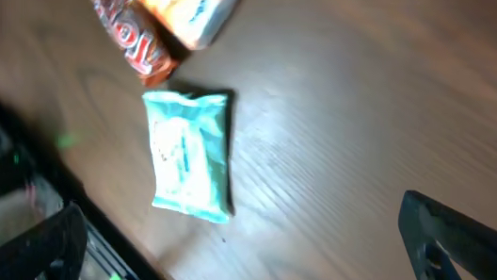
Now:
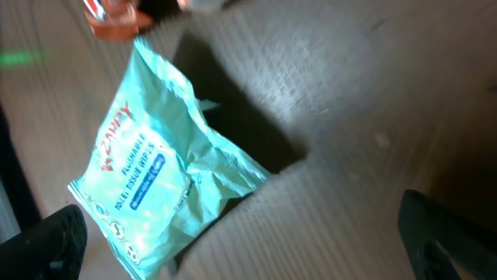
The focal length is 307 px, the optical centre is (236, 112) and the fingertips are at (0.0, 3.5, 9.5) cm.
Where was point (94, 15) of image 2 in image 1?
[144, 73]
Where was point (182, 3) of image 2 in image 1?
[194, 47]
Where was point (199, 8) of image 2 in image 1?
[200, 48]
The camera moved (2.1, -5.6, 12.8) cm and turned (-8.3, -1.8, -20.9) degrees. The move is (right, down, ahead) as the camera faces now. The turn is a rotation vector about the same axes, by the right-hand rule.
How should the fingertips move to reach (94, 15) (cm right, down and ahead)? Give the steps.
In image 1: (144, 73)
Lens distortion: small
Without the rotation = (144, 73) rotated by (8.3, 1.8, 20.9) degrees = (180, -2)
Disparity in x = 180 - 94 = 86 px
Pixels from centre = 180 - 236 = -56 px
Depth = (focal length * move right - pixels from centre * move ahead) / disparity = (307 * 2.1 - (-56) * 12.8) / 86 = (644.7 - (-716.8)) / 86 = 1361.5 / 86 = 15.8 cm
Right of the camera = (x - centre x) * depth / focal length = (94 - 236) * 15.8 / 307 = -7.3 cm
Down from the camera = (y - centre y) * depth / focal length = (15 - 112) * 15.8 / 307 = -5.0 cm
From the fingertips = (right, down, depth) - fingertips = (-7.3, -5.0, 15.8) - (0.0, 3.5, 9.5) = (-7.3, -8.5, 6.3) cm
Between the fingers? no
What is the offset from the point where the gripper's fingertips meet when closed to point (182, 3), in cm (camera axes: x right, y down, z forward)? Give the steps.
In image 1: (194, 47)
Lens distortion: small
Without the rotation = (194, 47) rotated by (8.3, 1.8, 20.9) degrees = (237, -10)
Disparity in x = 237 - 182 = 55 px
Pixels from centre = 237 - 236 = 1 px
Depth = (focal length * move right - pixels from centre * move ahead) / disparity = (307 * 2.1 - 1 * 12.8) / 55 = (644.7 - 12.8) / 55 = 631.9 / 55 = 11.5 cm
Right of the camera = (x - centre x) * depth / focal length = (182 - 236) * 11.5 / 307 = -2.0 cm
Down from the camera = (y - centre y) * depth / focal length = (3 - 112) * 11.5 / 307 = -4.1 cm
From the fingertips = (right, down, depth) - fingertips = (-2.0, -4.1, 11.5) - (0.0, 3.5, 9.5) = (-2.0, -7.6, 2.0) cm
Between the fingers? no
